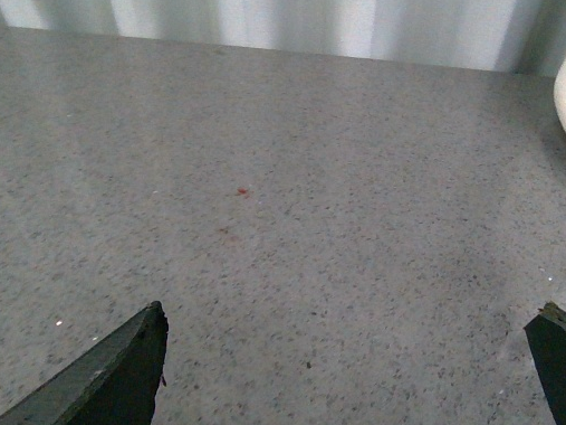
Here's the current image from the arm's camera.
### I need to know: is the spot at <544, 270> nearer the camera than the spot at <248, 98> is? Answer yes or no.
Yes.

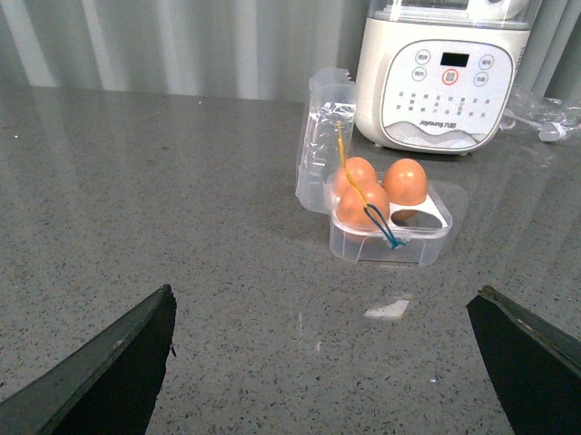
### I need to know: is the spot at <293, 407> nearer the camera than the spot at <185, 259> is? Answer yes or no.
Yes.

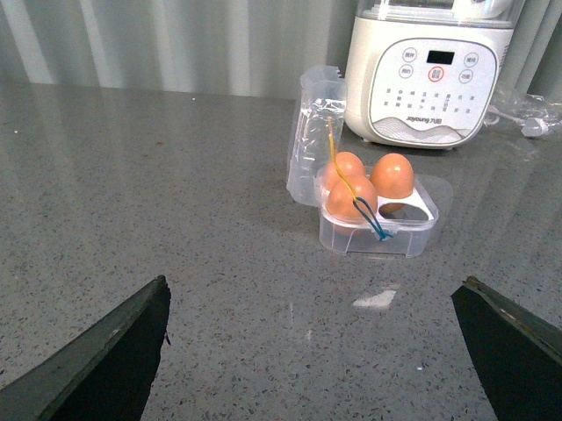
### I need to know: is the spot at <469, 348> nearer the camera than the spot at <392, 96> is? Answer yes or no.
Yes.

